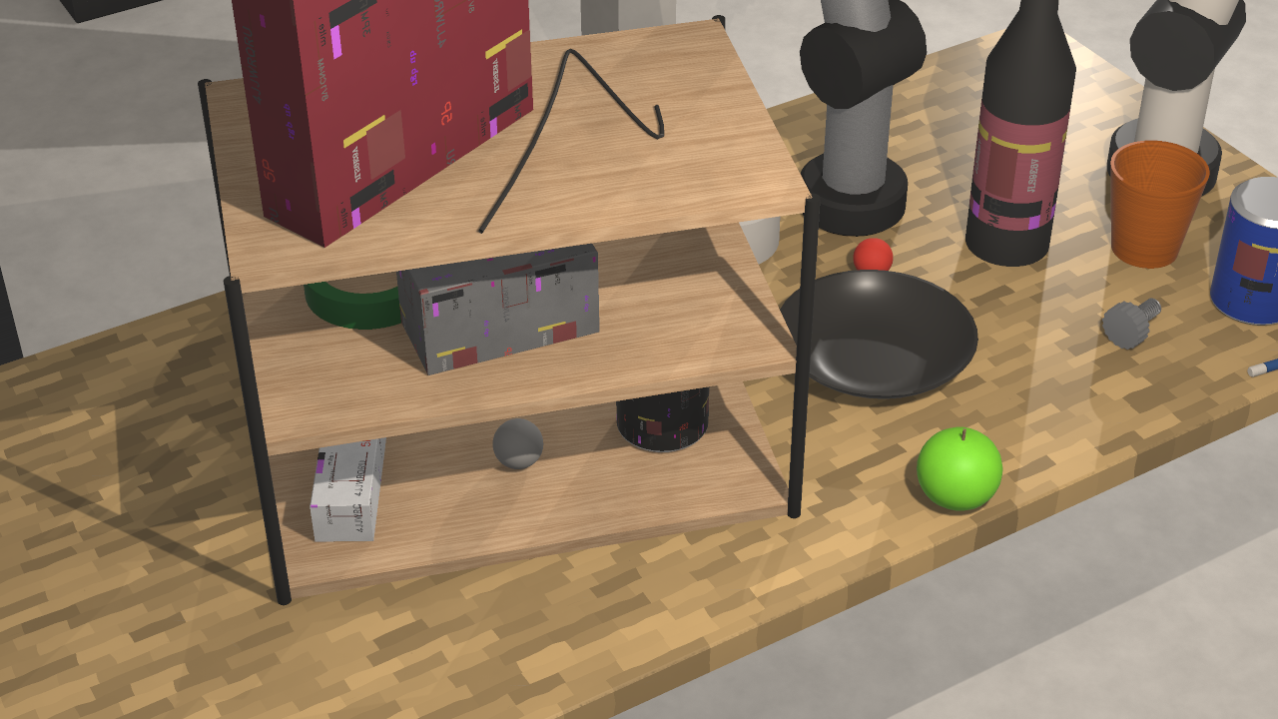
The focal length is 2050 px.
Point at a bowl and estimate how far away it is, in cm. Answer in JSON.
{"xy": [885, 334], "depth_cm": 175.4}
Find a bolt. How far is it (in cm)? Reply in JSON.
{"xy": [1129, 323], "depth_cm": 172.3}
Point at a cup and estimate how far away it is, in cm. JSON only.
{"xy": [1153, 200], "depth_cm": 177.2}
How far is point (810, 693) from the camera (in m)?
2.274
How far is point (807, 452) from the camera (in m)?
1.644
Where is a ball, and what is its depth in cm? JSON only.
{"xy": [517, 443], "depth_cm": 158.7}
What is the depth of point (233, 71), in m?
3.290
